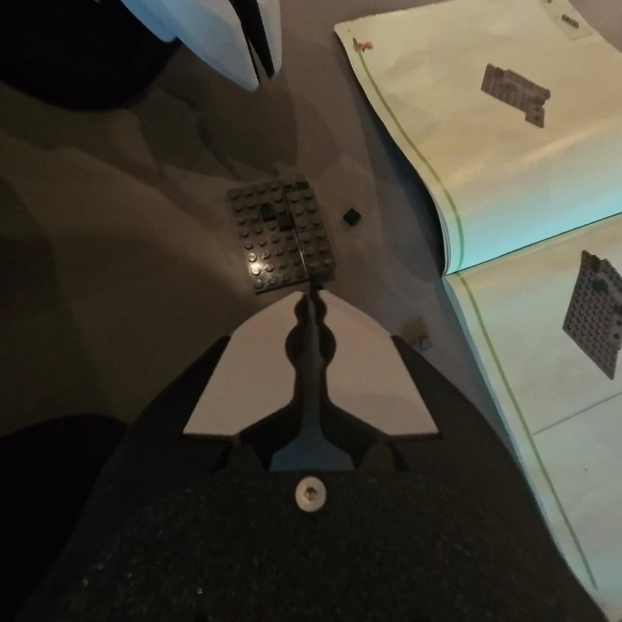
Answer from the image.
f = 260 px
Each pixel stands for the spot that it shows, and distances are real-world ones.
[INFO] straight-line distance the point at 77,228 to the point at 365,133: 185 millimeters
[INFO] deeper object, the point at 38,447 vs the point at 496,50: the point at 496,50
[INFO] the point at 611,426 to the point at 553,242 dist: 113 millimeters
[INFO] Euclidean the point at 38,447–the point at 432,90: 297 millimeters
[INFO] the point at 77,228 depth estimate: 151 millimeters
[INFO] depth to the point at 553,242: 164 millimeters
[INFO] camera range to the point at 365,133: 172 millimeters
